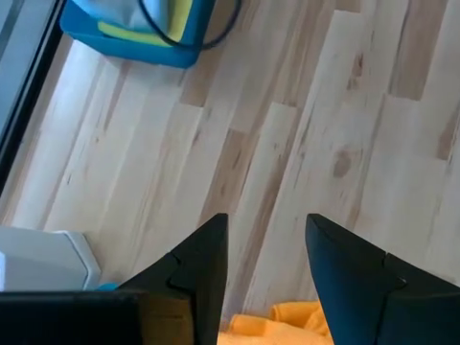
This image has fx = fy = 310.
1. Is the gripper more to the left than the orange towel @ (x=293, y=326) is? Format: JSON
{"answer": true}
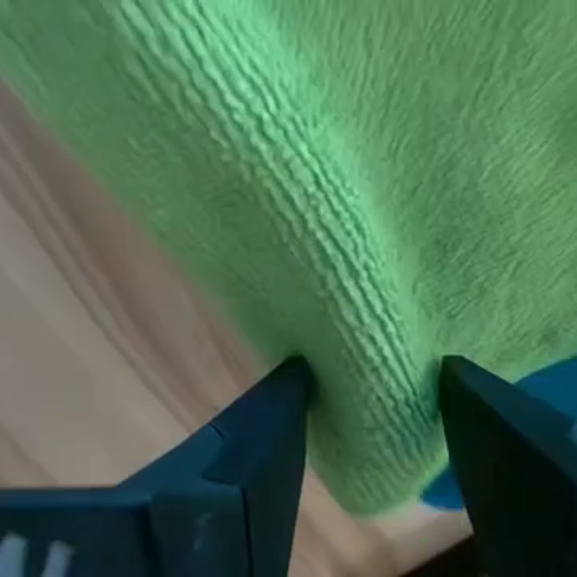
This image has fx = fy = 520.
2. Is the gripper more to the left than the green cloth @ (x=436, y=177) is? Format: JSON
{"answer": true}
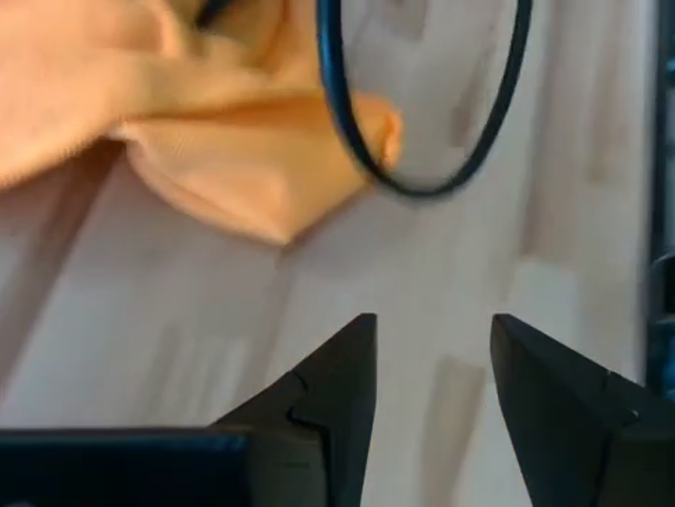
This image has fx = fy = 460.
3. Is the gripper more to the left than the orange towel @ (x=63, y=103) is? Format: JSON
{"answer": false}
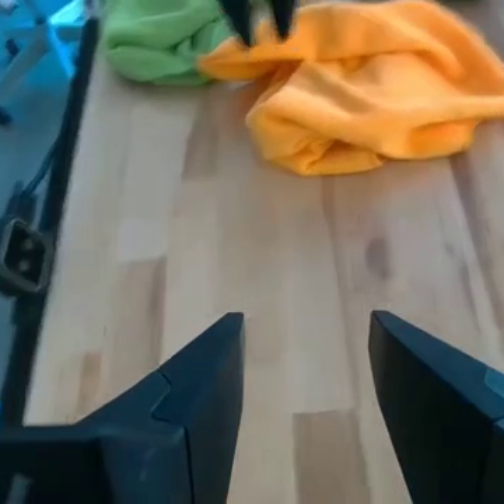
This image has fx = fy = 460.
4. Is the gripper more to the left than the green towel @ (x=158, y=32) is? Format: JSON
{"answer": false}
